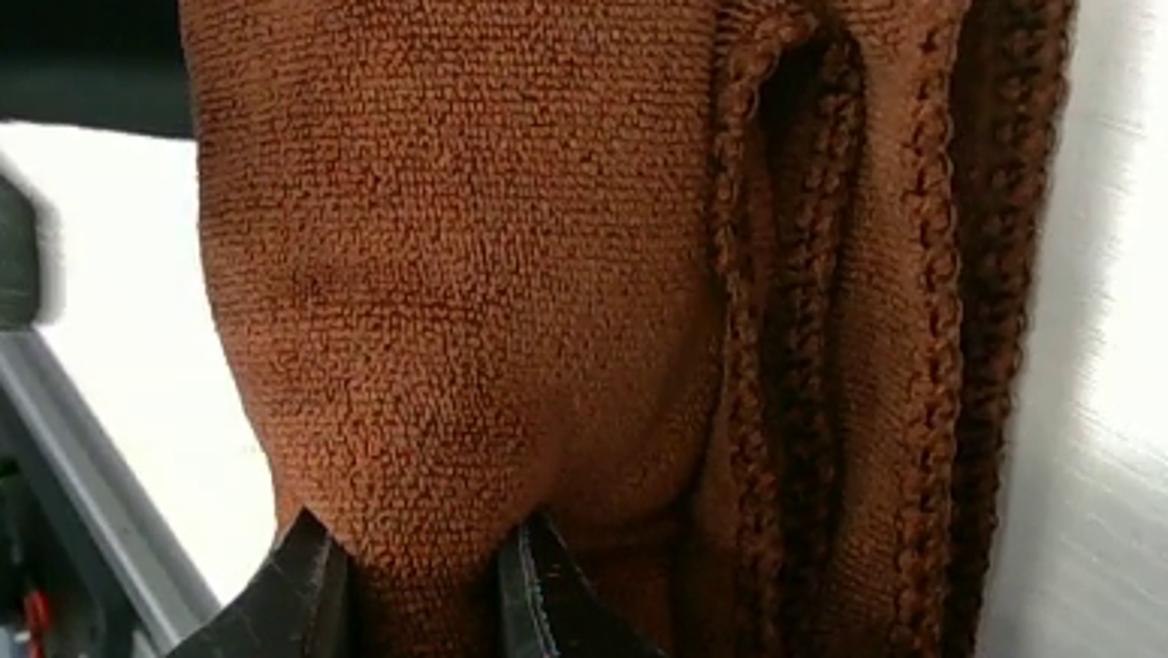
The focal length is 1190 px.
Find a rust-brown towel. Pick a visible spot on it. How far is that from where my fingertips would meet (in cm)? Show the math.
Where the fingertips would meet: at (429, 530), depth ≈ 14.9 cm
Rust-brown towel: at (620, 164), depth ≈ 12.0 cm
Ahead = object depth − fingertip depth = 12.0 − 14.9 = -2.9 cm
Right of the fingertips ≈ 2.0 cm
Down from the fingertips ≈ -4.0 cm
Distance = √(ahead² + right² + down²) = √((-2.9)² + 2.0² + (-4.0)²) = 5.3 cm
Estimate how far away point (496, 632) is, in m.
0.12
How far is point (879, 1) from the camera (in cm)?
11.9
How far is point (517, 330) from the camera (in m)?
0.12
